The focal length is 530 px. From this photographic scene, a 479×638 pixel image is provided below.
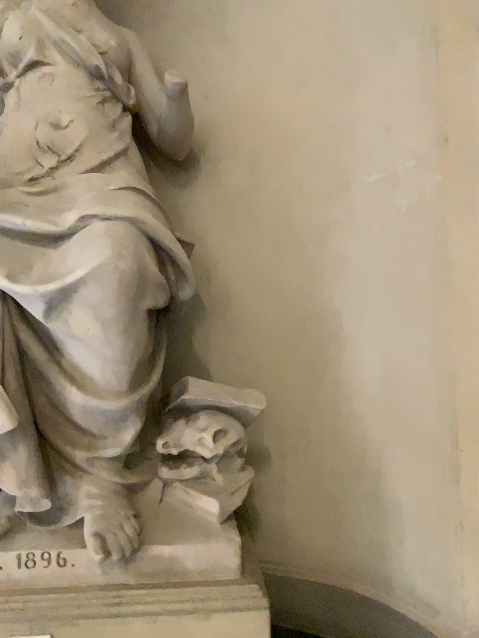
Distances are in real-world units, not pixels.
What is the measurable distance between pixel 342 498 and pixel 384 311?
914mm

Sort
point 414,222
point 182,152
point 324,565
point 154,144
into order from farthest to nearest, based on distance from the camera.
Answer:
point 154,144, point 182,152, point 324,565, point 414,222

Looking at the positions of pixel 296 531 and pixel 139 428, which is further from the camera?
pixel 296 531

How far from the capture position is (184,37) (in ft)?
10.1

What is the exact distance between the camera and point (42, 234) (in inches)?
72.0

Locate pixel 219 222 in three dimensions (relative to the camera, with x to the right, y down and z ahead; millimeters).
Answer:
(-116, -530, 2951)

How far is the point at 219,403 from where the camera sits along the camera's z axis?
7.23 feet

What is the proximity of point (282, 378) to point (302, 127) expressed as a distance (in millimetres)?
1328

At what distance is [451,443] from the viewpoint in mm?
2023

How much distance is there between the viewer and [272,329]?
2795 millimetres

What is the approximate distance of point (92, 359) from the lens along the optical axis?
71.7 inches

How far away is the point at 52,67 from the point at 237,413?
174cm

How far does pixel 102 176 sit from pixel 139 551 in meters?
1.45

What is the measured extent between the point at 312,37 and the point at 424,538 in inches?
97.6

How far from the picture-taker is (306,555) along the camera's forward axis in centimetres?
261

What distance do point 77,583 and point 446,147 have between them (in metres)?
2.15

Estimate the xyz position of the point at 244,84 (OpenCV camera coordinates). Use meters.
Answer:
(0.02, -1.30, 2.97)

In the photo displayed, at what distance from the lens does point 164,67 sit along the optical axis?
10.3 feet

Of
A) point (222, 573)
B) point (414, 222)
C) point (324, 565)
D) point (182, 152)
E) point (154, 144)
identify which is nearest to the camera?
point (222, 573)

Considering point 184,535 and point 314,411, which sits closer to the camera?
point 184,535

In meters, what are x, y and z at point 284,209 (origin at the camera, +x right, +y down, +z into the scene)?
(0.23, -0.57, 2.81)

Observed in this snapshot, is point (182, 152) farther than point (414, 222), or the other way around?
point (182, 152)

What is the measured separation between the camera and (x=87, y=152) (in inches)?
89.6
